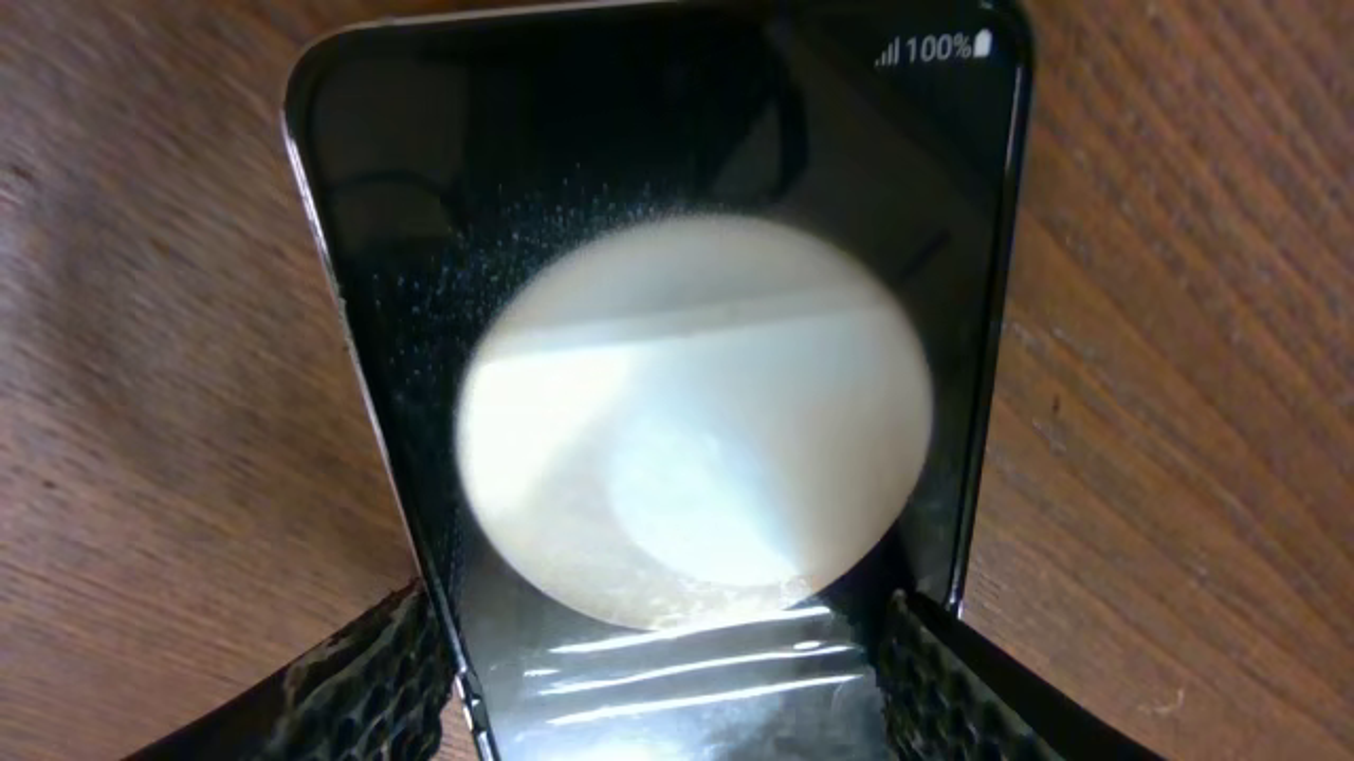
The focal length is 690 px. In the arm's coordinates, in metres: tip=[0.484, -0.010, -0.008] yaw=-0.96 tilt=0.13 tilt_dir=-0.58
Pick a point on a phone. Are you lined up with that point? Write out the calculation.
Phone: at (504, 134)
Where the gripper would land: (672, 625)
Gap right in the image ~ -0.018 m
Gap up in the image ~ 0.064 m
Image right, in the arm's axes = (cos(yaw), sin(yaw)) = (cos(-0.96), sin(-0.96)) = (0.574, -0.819)
Image up, in the arm's axes = (-sin(yaw), cos(yaw)) = (0.819, 0.574)
Move = gap right * image right + gap up * image up = -0.018 * (0.574, -0.819) + 0.064 * (0.819, 0.574) = (0.042, 0.051) m
New position = tip + move = (0.484, -0.010) + (0.042, 0.051) = (0.526, 0.041) m
Length of the move = sqrt(0.042**2 + 0.051**2) = 0.066 m
Lined up (within 0.02 m)? 0.066 >= 0.02, so no
